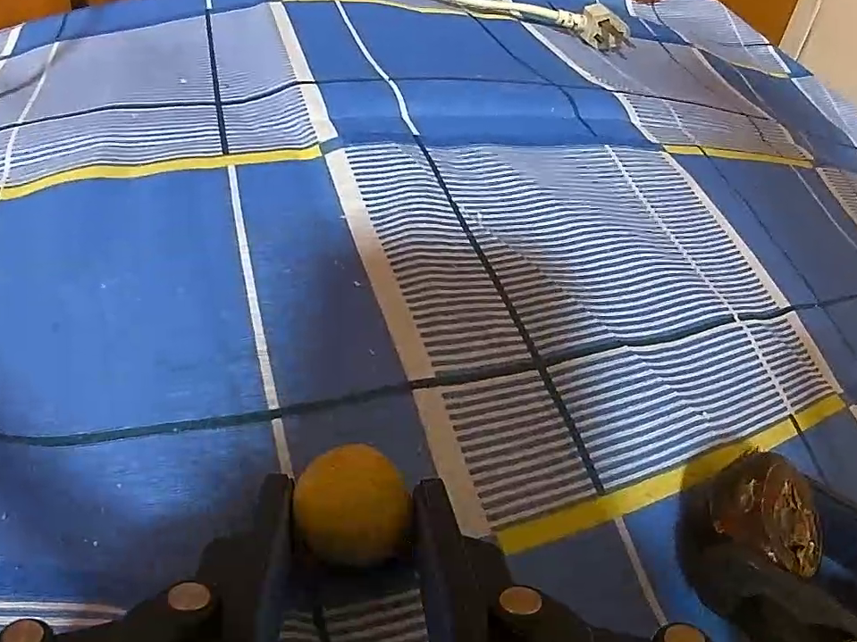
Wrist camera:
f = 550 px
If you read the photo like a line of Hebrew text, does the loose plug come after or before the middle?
Before

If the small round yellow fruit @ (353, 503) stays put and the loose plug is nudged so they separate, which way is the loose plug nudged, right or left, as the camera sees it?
Right

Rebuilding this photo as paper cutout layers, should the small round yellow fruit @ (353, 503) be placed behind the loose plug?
No

